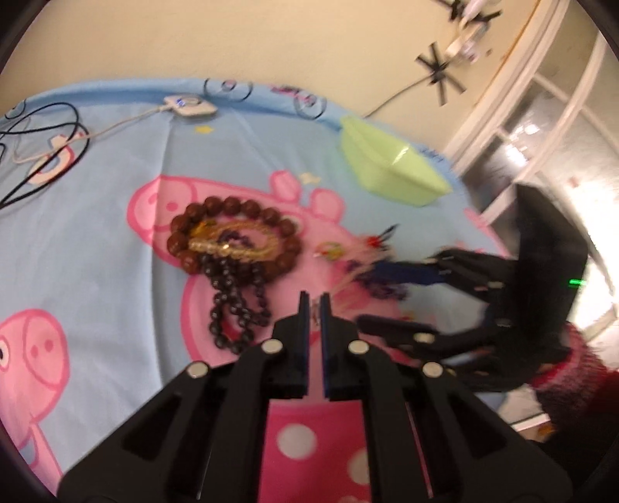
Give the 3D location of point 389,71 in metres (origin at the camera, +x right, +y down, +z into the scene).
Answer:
(0.170, -0.387, 0.408)

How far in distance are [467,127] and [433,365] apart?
2.753 feet

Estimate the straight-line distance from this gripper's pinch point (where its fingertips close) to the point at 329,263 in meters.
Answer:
0.080

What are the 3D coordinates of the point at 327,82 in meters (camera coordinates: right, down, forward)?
(0.029, -0.330, 0.399)

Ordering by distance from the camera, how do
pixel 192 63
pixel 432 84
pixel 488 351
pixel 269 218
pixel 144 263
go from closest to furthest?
1. pixel 488 351
2. pixel 144 263
3. pixel 269 218
4. pixel 192 63
5. pixel 432 84

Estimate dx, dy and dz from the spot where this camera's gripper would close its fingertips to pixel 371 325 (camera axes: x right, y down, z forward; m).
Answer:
(0.039, 0.018, 0.018)

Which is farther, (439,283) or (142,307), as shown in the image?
(439,283)

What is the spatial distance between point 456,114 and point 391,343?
0.759 m

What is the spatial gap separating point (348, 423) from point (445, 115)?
2.537ft

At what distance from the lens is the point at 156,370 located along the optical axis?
0.099 m

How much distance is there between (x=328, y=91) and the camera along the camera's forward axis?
41.7 cm

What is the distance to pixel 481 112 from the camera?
0.545m

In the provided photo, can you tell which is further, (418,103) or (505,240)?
(505,240)

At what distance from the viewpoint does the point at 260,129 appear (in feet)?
1.043

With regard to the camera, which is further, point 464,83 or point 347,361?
point 464,83

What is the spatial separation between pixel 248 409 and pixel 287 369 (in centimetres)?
2.4

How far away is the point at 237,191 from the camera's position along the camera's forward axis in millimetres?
217

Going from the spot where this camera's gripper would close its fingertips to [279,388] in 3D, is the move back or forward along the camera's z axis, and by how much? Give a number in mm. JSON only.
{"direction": "back", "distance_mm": 61}

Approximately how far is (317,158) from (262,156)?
8.7cm

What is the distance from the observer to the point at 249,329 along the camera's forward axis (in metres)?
0.136

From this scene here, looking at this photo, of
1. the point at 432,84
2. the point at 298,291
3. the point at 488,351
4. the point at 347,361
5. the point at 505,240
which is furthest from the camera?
the point at 505,240

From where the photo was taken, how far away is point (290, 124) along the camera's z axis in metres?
0.371

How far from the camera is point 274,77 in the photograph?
0.356 m

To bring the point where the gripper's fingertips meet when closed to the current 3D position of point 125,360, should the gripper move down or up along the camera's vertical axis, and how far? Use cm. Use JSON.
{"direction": "down", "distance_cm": 3.0}

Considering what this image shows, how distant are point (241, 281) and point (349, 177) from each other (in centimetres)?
23.7

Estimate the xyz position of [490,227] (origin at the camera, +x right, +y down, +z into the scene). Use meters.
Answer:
(0.563, -0.058, 0.601)

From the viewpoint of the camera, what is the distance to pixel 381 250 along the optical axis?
0.793ft
